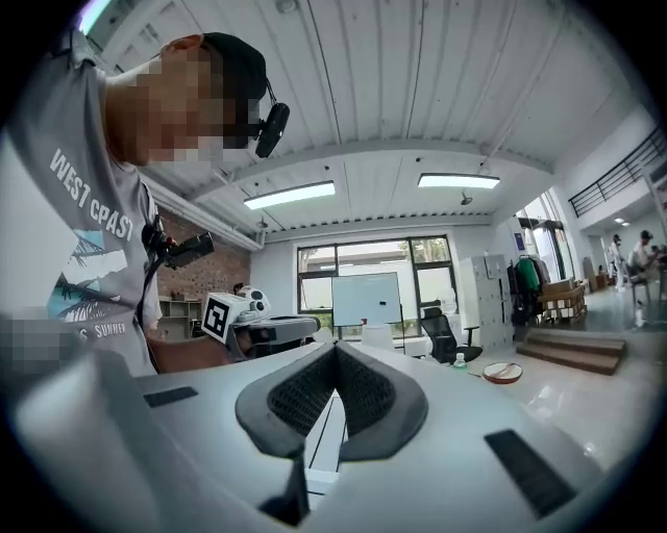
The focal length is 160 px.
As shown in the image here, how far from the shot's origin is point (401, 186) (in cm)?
218.4

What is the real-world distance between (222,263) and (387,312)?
3.235 m

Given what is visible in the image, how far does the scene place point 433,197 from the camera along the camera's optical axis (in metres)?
2.399

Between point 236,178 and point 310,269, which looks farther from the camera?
point 310,269

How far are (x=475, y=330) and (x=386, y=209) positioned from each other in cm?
284.1

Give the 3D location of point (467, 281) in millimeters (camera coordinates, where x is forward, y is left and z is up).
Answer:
(2485, -2541, -295)

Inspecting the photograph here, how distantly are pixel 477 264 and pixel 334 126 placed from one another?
10.331ft

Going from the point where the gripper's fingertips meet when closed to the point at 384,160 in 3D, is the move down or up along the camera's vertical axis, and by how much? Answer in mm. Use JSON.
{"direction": "up", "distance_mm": 1372}

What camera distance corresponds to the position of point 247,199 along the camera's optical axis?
71.47 inches

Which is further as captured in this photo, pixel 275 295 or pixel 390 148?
pixel 275 295

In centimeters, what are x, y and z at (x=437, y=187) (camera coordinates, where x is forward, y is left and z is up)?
(214.3, -167.0, 127.1)

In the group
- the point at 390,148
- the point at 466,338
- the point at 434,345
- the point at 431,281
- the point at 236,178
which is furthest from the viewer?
the point at 431,281

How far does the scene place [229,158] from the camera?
147.2cm

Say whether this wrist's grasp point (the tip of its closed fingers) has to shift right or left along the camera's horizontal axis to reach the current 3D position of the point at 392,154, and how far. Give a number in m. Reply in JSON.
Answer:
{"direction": "right", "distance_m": 0.619}

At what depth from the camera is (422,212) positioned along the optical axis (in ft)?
9.623

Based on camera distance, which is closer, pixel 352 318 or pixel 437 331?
pixel 437 331

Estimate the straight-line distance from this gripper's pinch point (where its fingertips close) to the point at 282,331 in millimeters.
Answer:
128

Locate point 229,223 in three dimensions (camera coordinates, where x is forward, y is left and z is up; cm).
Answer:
(293.4, 220.6, 91.0)

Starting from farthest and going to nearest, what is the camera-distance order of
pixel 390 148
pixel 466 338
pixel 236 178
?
1. pixel 466 338
2. pixel 236 178
3. pixel 390 148

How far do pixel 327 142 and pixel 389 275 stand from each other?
2.248 metres

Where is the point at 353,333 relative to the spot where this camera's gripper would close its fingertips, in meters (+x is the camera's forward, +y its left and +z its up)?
(3.069, -0.424, -1.376)

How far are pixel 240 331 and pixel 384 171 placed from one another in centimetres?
231.8

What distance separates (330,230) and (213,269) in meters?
2.453

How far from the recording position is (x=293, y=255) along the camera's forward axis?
3.543m

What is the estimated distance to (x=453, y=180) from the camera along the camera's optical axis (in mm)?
1460

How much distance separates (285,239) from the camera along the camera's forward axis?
11.530ft

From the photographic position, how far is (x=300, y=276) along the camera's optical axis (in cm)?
363.6
